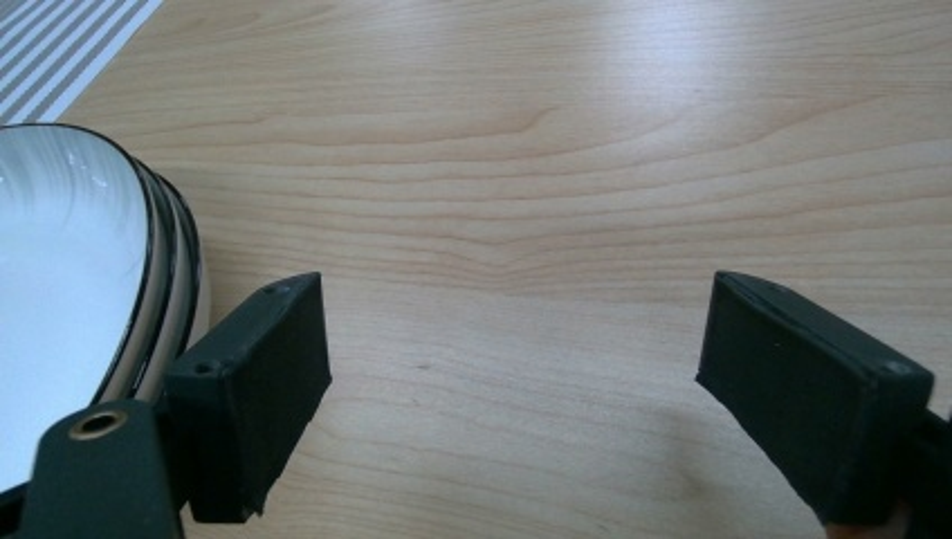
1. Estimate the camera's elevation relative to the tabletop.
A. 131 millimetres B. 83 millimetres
A. 131 millimetres
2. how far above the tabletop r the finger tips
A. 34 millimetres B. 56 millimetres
A. 34 millimetres
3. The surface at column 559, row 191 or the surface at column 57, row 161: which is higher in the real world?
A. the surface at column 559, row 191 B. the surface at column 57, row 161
B. the surface at column 57, row 161
